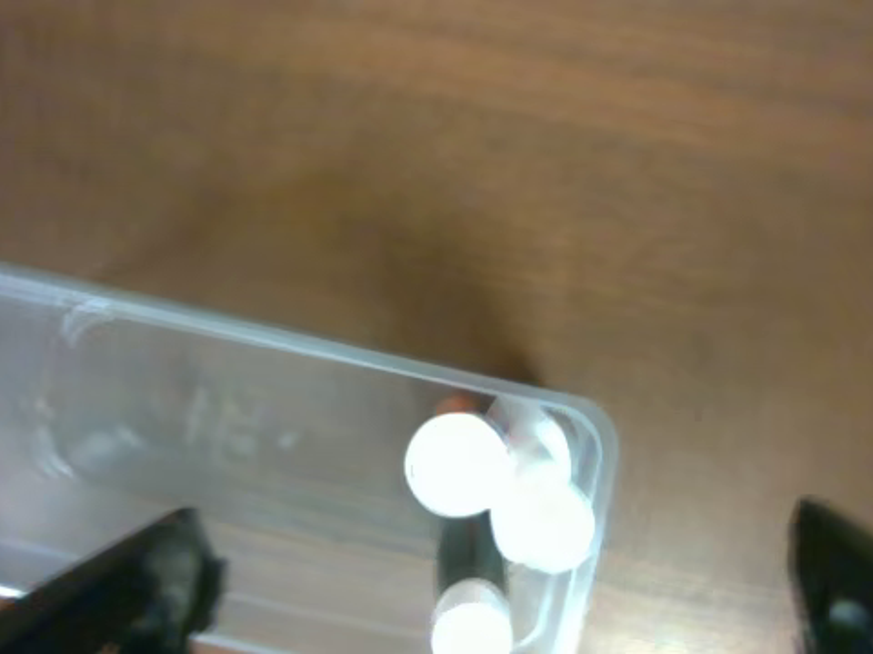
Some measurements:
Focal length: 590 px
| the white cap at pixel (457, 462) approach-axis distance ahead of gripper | 3.6 inches |
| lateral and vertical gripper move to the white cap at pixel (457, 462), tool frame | left by 0.3 inches / down by 2.2 inches |
